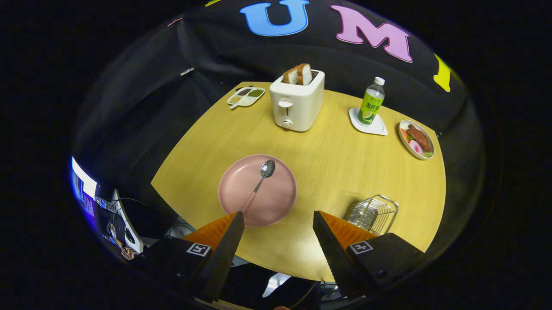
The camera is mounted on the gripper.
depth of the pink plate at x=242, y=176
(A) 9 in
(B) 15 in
(B) 15 in
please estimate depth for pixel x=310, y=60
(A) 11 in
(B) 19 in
(B) 19 in
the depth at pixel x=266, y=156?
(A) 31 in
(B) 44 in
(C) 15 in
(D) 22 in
(C) 15 in
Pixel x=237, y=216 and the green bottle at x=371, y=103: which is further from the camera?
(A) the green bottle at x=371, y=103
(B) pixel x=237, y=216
(A) the green bottle at x=371, y=103
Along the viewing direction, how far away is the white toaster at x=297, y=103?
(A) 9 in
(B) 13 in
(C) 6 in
(B) 13 in
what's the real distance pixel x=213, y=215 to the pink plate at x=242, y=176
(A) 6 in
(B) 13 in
(A) 6 in
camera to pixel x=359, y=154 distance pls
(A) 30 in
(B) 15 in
(B) 15 in
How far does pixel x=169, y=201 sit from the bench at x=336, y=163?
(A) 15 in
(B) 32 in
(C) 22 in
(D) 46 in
(C) 22 in
